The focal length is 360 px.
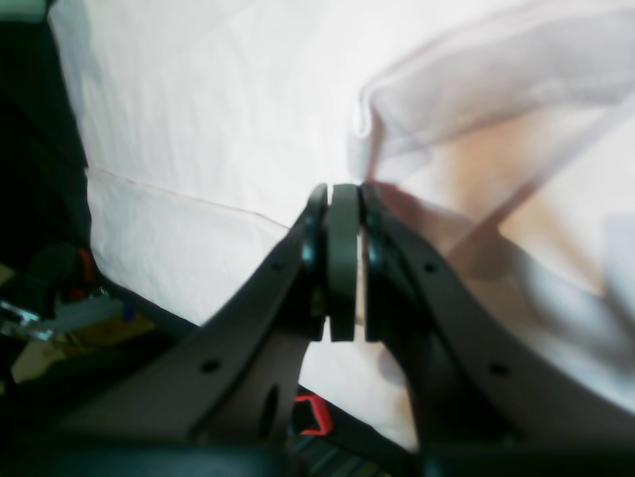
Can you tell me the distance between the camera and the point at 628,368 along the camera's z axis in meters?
0.112

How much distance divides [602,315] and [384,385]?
117 mm

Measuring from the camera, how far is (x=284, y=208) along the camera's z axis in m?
0.225

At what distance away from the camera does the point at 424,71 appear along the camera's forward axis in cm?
13.8

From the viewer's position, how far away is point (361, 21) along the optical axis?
0.155m

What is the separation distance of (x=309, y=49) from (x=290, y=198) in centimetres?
8.0

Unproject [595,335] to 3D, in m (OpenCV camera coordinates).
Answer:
(0.098, 0.034, 0.118)

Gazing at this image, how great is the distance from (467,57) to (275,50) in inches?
4.38

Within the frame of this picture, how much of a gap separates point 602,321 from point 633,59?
83 mm

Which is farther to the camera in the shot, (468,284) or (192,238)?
(192,238)

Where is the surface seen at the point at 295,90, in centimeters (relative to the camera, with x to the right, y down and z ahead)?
(-1.1, -7.8, 19.4)

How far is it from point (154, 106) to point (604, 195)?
323 mm

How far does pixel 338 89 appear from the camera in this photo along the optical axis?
0.568 feet

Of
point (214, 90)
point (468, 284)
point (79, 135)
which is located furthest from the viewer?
point (79, 135)

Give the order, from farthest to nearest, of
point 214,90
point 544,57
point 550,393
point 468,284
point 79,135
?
point 79,135
point 214,90
point 468,284
point 544,57
point 550,393

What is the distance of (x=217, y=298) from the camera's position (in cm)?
31.6

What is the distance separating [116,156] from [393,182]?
0.354 metres

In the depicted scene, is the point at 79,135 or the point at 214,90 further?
the point at 79,135

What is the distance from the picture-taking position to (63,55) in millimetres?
455

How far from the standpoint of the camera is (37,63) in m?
0.491

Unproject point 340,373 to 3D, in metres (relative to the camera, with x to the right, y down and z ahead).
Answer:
(0.015, 0.084, 0.224)

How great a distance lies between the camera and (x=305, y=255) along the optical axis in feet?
0.288
